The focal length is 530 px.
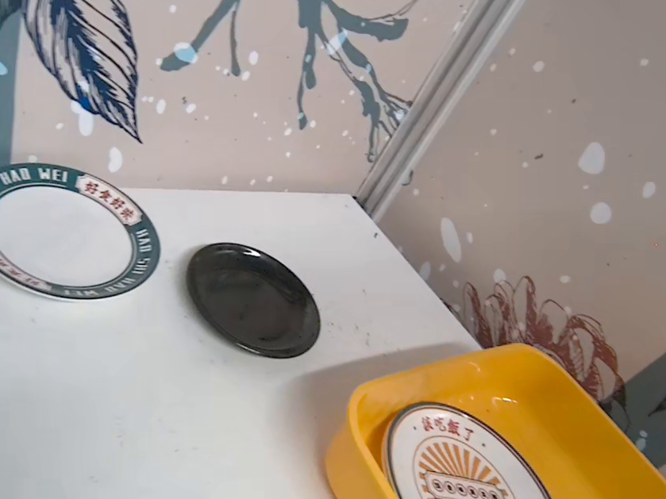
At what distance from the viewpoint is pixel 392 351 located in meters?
0.63

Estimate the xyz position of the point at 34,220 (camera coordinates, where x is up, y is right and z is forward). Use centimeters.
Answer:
(2.6, -28.7, 47.6)

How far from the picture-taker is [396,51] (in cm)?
76.6

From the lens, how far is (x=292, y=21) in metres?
0.63

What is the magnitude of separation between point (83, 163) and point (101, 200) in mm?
57

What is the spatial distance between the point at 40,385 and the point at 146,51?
334mm

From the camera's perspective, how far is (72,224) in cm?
50.2

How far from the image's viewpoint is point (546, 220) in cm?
75.5

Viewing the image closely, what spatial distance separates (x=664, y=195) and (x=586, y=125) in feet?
0.38

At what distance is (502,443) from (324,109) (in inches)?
17.58

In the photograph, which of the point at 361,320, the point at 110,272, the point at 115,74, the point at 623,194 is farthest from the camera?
the point at 623,194

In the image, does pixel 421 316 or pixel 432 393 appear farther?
pixel 421 316

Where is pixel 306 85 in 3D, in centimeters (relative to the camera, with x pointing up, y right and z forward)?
(19.1, -4.1, 70.6)

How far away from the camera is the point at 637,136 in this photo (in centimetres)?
68.8

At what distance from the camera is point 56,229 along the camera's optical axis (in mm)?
487

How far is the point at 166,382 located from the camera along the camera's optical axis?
1.399 ft

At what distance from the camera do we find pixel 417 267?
35.10 inches

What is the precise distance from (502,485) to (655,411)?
0.26 m

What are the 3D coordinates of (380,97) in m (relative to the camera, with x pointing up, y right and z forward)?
(0.196, 0.057, 0.806)

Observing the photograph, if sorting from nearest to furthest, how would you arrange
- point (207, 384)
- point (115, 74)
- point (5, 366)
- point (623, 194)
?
point (5, 366), point (207, 384), point (115, 74), point (623, 194)

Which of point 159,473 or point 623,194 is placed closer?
point 159,473

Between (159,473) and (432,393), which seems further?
(432,393)

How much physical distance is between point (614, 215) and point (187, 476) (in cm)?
57.0
